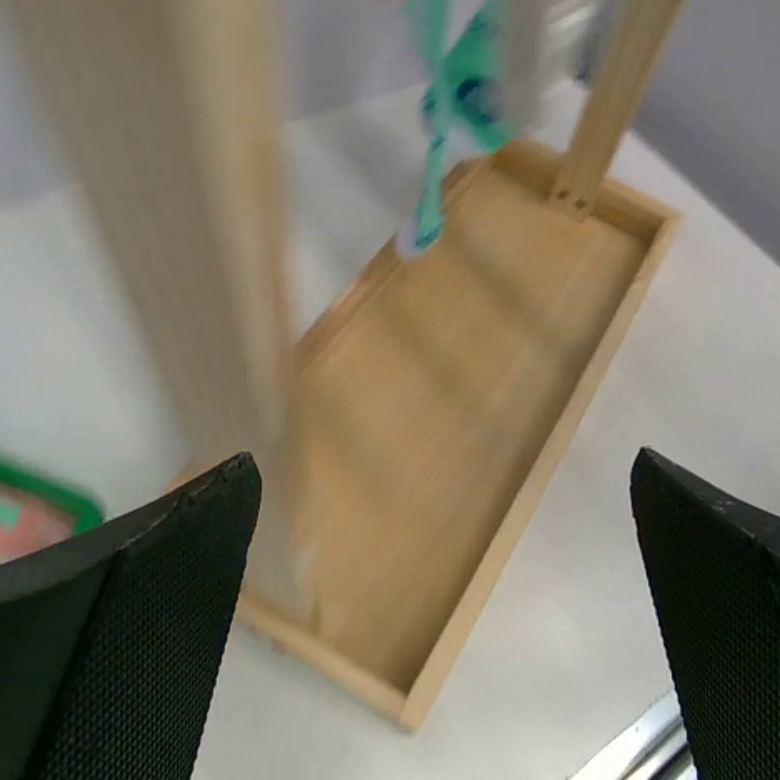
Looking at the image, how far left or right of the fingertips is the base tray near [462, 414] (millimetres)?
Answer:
right 14 millimeters
